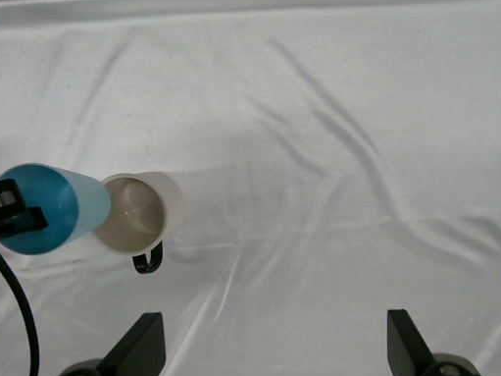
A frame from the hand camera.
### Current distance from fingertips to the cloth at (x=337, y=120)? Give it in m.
0.373 m

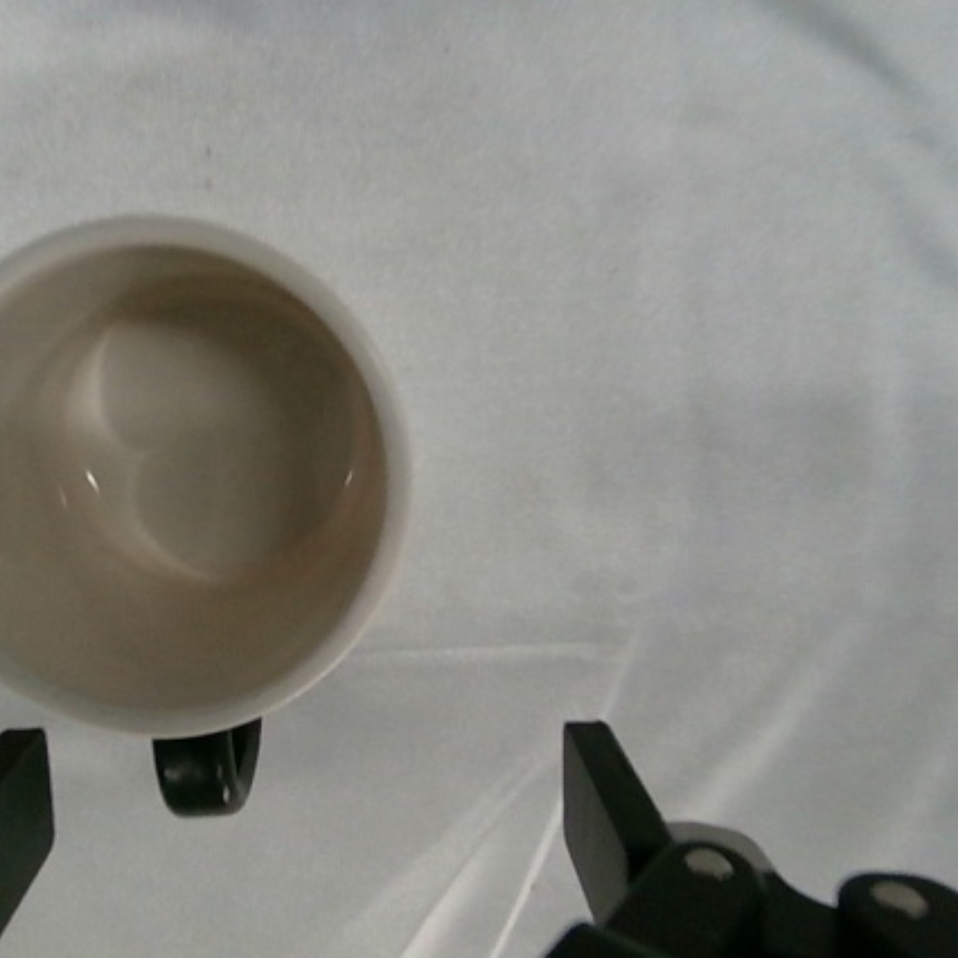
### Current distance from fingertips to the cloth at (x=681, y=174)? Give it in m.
0.171 m

